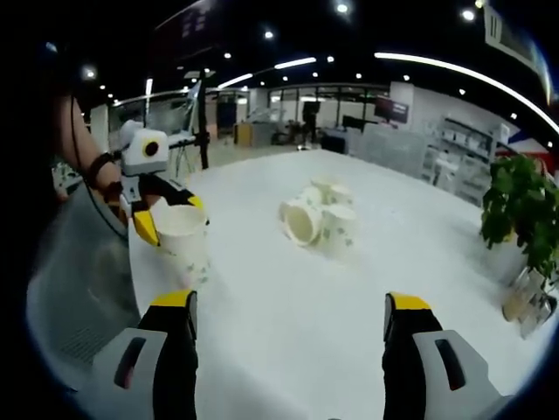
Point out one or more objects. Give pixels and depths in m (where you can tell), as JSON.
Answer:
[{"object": "loose cups", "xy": [319, 220], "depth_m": 0.318}, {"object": "potted plant", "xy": [523, 206]}, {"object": "paper cup", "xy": [182, 241], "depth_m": 0.179}]

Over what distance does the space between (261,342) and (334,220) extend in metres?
0.203

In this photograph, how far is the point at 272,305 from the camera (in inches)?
8.76

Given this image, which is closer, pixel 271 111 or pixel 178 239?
pixel 178 239

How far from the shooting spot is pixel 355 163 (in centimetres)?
98.3

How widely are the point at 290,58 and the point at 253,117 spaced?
2282 mm

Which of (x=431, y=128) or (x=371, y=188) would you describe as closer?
(x=371, y=188)

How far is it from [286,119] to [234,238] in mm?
6321

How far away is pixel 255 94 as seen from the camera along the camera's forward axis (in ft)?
17.213

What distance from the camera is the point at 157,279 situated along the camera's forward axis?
0.230 m

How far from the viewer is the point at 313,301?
23.1cm

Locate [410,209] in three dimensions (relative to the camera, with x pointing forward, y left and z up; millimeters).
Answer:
(502, -393, 11)

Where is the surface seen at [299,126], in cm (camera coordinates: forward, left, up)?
(529.2, -32.7, 267.4)

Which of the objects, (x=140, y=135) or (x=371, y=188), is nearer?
(x=140, y=135)

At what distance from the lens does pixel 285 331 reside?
19.0 cm

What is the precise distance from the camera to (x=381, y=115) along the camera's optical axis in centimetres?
235.2

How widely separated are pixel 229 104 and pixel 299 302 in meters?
6.511

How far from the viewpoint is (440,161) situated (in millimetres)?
1892
